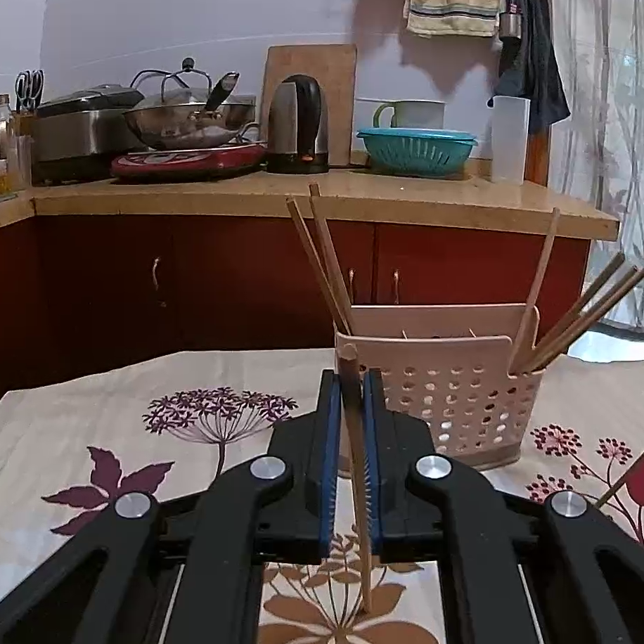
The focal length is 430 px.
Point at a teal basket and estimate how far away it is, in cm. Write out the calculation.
Pixel: (408, 151)
Opposite edges: (366, 149), (468, 156)
Apparent size = √((468 - 366)² + (156 - 149)²) = 102 px
True size ≈ 23.5 cm
Depth = focal length · true size / apparent size = 430 · 23.5 / 102 = 99.1 cm
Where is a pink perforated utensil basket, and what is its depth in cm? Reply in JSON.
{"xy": [440, 361], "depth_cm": 32.1}
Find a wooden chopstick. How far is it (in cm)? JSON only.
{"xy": [553, 230], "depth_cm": 37.8}
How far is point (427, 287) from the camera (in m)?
0.713
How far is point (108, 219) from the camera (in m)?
0.727
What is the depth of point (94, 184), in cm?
82.8
